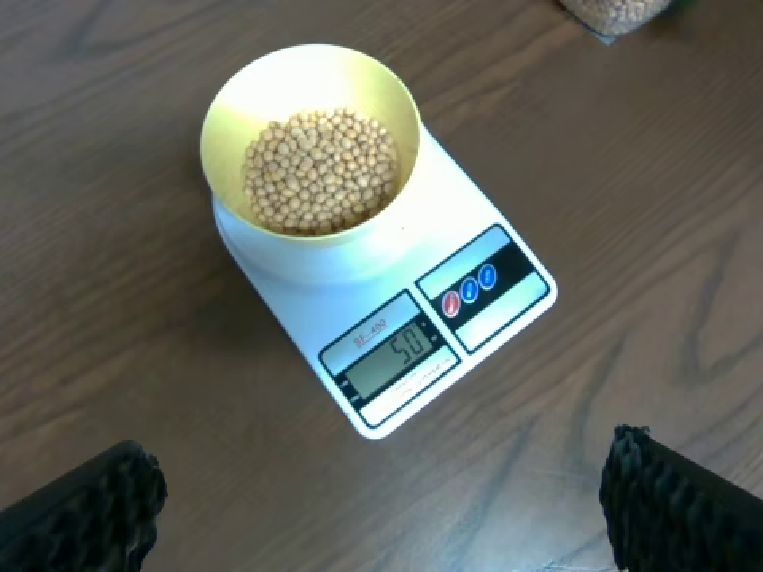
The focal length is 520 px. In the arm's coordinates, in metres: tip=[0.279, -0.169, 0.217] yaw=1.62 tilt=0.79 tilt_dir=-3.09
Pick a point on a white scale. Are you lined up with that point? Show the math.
White scale: pixel (395, 324)
Where the gripper would land, going straight down: (379, 466)
Gap right in the image ≈ 0.009 m
Gap up in the image ≈ 0.081 m
Image right, in the arm's axes = (cos(yaw), sin(yaw)) = (cos(1.62), sin(1.62)) = (-0.049, 0.999)
Image up, in the arm's axes = (-sin(yaw), cos(yaw)) = (-0.999, -0.049)
Move = gap right × image right + gap up × image up = 0.009 × (-0.049, 0.999) + 0.081 × (-0.999, -0.049) = (-0.081, 0.005) m
New position = tip + move = (0.279, -0.169) + (-0.081, 0.005) = (0.198, -0.164) m
Distance to move = √((-0.081)² + 0.005²) = 0.081 m
Lined up (within 0.02 m)? 0.081 ≥ 0.02, so no
